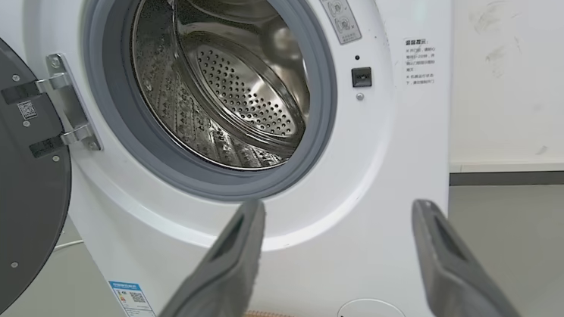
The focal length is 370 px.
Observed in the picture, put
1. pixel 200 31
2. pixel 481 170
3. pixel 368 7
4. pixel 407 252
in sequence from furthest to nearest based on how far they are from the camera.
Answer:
pixel 481 170
pixel 200 31
pixel 407 252
pixel 368 7

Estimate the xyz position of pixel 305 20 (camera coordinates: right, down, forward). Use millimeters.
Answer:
(26, -150, 422)

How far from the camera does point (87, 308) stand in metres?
0.902

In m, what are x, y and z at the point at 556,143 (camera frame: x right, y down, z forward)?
(0.735, -0.045, 0.918)

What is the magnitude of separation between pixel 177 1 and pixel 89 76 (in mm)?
377

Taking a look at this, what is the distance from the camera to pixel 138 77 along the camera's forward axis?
0.605 m

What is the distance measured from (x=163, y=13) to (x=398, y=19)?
1.907 feet

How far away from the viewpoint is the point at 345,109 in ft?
1.486

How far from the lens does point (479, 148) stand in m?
0.991

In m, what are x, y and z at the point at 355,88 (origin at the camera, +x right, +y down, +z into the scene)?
(0.086, -0.081, 0.438)

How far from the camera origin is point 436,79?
0.385 metres

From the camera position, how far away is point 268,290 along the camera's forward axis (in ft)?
1.993

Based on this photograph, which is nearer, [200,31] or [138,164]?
[138,164]

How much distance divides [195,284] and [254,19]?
0.811m

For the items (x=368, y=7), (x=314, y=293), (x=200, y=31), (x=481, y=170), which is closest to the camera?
(x=368, y=7)

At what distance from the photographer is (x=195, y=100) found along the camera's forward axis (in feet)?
2.858

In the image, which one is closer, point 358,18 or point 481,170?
point 358,18

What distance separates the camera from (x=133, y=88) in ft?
1.961

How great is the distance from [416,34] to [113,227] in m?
0.554

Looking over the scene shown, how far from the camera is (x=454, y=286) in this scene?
2.96 inches

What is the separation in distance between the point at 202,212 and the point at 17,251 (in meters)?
0.245

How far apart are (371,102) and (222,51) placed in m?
0.512

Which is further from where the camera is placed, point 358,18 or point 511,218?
point 511,218
